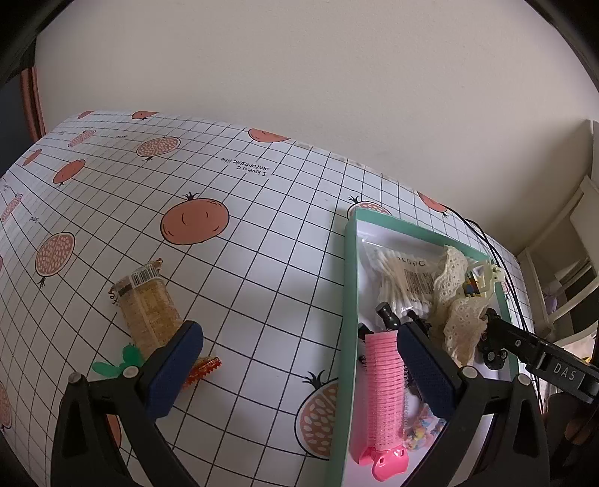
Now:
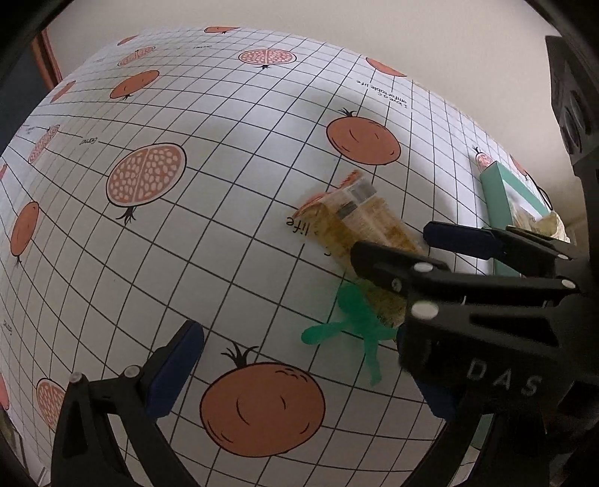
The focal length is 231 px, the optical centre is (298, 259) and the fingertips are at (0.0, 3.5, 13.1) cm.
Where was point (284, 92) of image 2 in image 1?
[148, 185]
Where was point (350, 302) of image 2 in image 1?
[129, 357]
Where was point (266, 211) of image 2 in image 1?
[102, 287]
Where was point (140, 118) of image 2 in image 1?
[61, 207]
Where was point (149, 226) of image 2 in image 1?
[49, 291]
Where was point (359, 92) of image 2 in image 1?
[216, 171]
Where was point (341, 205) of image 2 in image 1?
[122, 286]
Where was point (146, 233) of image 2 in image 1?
[48, 296]
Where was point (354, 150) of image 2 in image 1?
[177, 233]
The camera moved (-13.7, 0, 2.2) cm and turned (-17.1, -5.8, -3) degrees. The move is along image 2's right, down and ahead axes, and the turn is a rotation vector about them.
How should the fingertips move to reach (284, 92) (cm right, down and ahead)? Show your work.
In image 1: (148, 185)
Lens distortion: too large to triangulate
Estimated depth ~ 18.0 cm
Right of the camera ~ -1.3 cm
Down from the camera ~ -16.1 cm
From the fingertips = (right, down, depth) - fingertips = (-1.3, -16.1, 18.0) - (0.0, 3.5, 13.1) = (-1.3, -19.6, 4.9) cm
Between the fingers? no
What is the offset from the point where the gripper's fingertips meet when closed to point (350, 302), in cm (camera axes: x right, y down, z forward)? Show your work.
In image 1: (129, 357)
Lens distortion: too large to triangulate
Estimated depth ~ 13.0 cm
Right of the camera ~ 3.1 cm
Down from the camera ~ 2.5 cm
From the fingertips = (right, down, depth) - fingertips = (3.1, 2.5, 13.0) - (0.0, 3.5, 13.1) = (3.1, -1.0, -0.1) cm
Between the fingers? maybe
